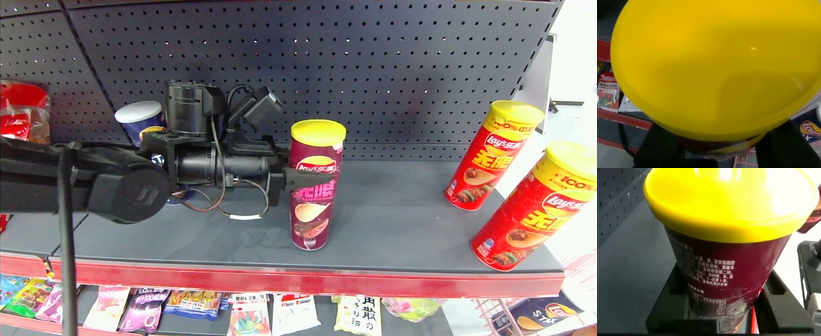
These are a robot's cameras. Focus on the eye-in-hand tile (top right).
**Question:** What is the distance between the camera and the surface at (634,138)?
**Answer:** 1.032 m

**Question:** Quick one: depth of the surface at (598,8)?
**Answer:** 0.338 m

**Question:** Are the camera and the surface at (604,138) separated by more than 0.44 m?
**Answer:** Yes

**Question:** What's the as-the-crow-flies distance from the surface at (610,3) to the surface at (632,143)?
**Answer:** 0.870 m

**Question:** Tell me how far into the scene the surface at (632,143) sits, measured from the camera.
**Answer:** 1.017 m

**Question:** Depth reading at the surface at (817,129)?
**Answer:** 0.378 m

